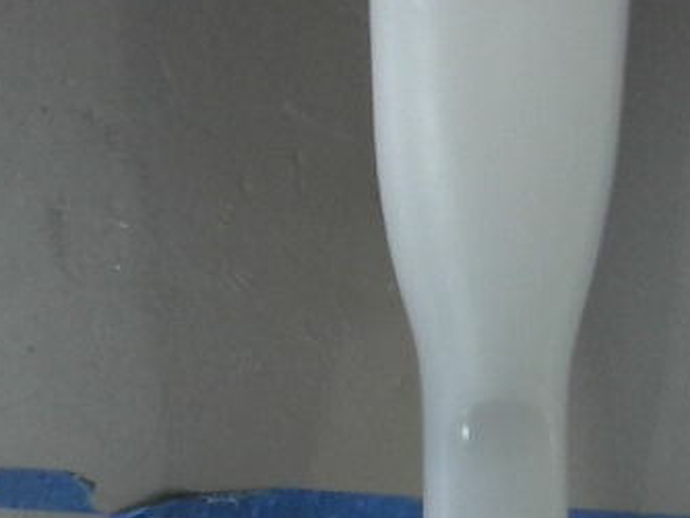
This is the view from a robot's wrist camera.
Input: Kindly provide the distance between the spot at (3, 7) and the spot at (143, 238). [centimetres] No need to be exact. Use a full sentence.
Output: The distance separating the spot at (3, 7) and the spot at (143, 238) is roughly 5 cm.
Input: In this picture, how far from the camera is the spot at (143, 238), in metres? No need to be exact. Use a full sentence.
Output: In this image, the depth of the spot at (143, 238) is roughly 0.20 m.
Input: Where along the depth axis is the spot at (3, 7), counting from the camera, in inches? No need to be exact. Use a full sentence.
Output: From the viewpoint of this photo, the spot at (3, 7) is 7 in away.
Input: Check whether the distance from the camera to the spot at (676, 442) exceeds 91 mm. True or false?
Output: True
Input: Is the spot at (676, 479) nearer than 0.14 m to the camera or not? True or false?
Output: False
